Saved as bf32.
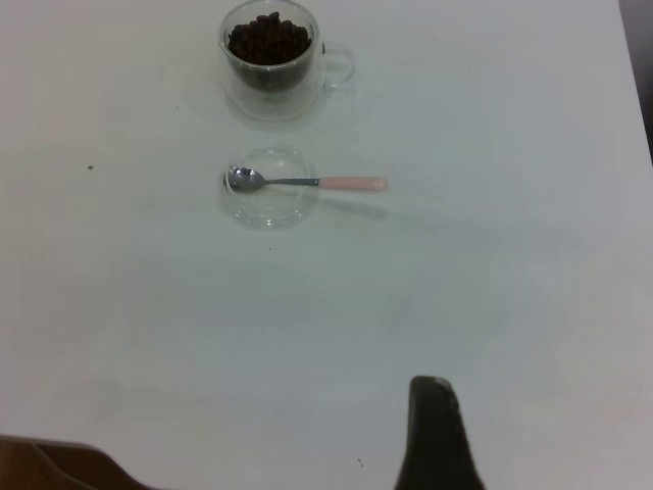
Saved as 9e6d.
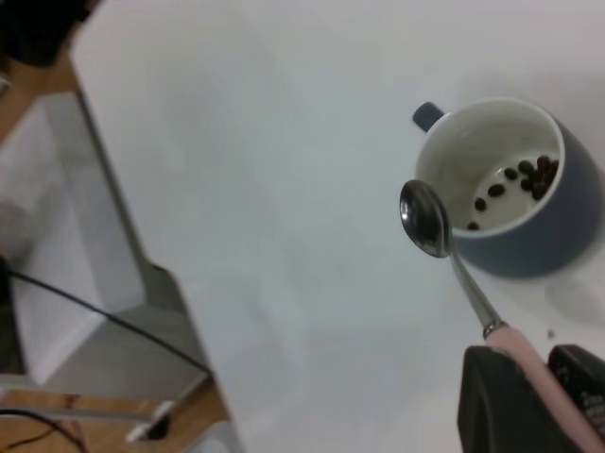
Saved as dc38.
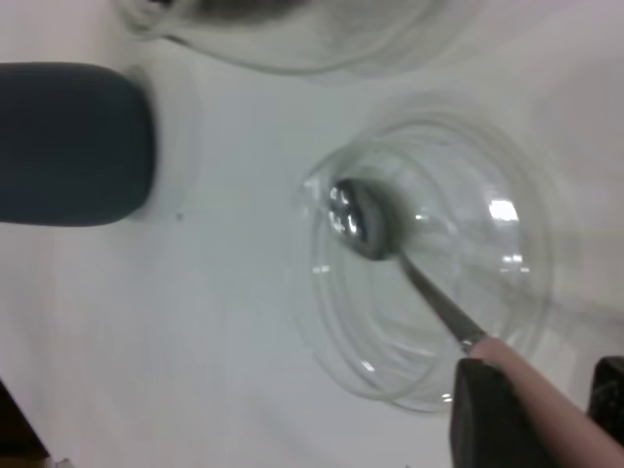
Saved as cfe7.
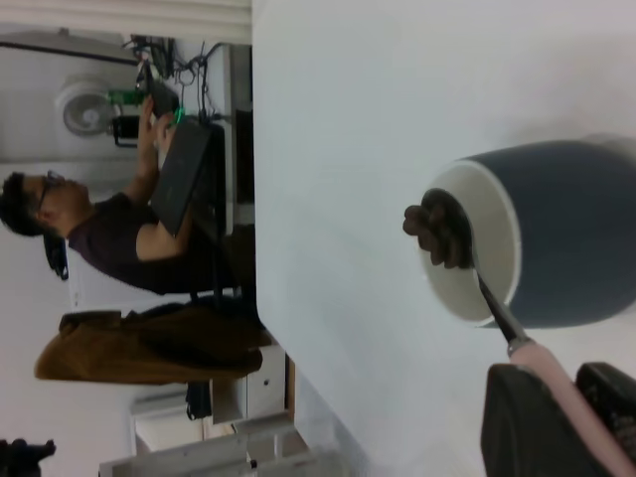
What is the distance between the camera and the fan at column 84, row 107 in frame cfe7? roughly 254.2 centimeters
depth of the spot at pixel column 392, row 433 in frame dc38 roughly 20.0 centimeters
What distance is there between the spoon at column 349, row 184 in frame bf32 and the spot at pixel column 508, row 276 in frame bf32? roughly 15.9 centimeters
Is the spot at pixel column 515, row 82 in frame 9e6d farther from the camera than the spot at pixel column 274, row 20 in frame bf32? no
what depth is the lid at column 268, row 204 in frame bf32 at roughly 55.1 centimeters
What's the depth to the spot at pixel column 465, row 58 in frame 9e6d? roughly 41.9 centimeters
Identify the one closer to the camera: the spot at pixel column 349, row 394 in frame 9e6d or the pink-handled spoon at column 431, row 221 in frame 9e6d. the pink-handled spoon at column 431, row 221 in frame 9e6d
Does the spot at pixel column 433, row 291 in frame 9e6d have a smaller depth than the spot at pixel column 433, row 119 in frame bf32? yes
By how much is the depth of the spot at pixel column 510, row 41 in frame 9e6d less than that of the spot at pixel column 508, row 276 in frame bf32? 11.6 centimeters
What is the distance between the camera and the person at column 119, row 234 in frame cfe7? roughly 187.0 centimeters
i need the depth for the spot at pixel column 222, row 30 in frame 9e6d roughly 60.0 centimeters
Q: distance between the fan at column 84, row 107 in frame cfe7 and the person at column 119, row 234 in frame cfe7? roughly 93.2 centimeters
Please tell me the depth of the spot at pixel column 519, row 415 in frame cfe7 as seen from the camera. roughly 10.1 centimeters
